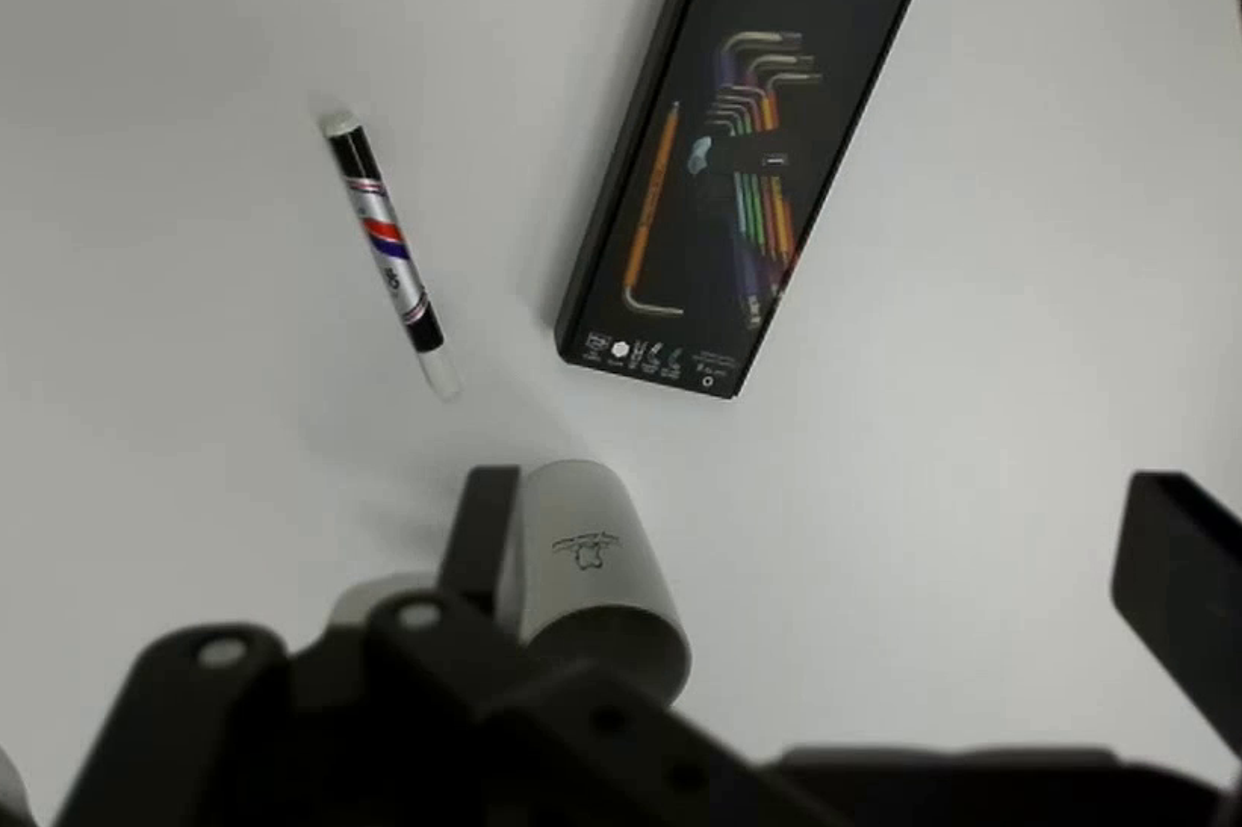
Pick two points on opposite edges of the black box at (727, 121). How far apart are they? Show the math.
True size: about 9.7 cm
Endpoints: (636, 89), (837, 161)
Size in the image = sqrt((837 - 636)^2 + (161 - 89)^2) = 214 px
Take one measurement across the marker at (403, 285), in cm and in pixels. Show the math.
True size: about 15.2 cm
Endpoints: (336, 114), (448, 400)
Size in the image = sqrt((448 - 336)^2 + (400 - 114)^2) = 307 px
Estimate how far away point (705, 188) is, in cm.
50.2
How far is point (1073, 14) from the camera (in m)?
0.522
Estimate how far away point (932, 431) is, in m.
0.632
